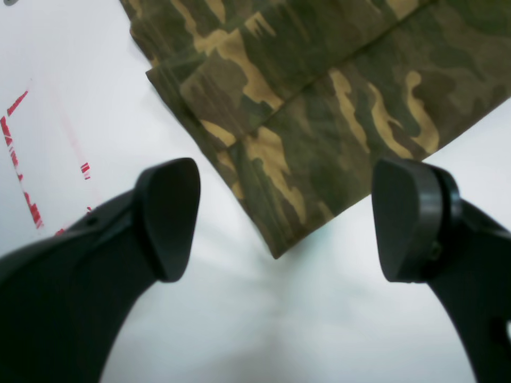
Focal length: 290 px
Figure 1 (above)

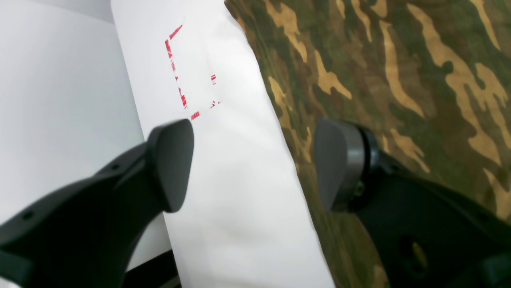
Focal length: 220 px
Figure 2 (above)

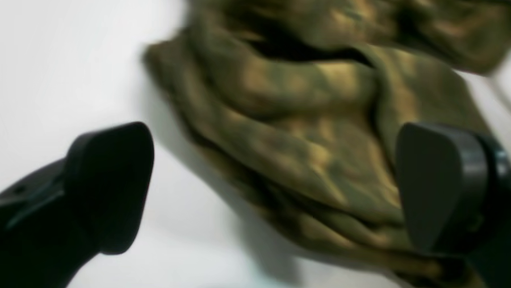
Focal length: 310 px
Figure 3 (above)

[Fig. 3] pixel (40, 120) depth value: 22.3 centimeters
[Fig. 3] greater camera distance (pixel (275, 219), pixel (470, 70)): pixel (470, 70)
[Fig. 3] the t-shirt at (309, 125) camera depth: 18.7 centimeters
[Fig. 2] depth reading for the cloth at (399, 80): 18.6 centimeters
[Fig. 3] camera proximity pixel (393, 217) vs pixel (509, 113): pixel (393, 217)
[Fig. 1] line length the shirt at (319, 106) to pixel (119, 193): 17.6 centimeters
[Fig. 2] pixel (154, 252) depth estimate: 49.4 centimeters
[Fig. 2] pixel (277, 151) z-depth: 26.4 centimeters
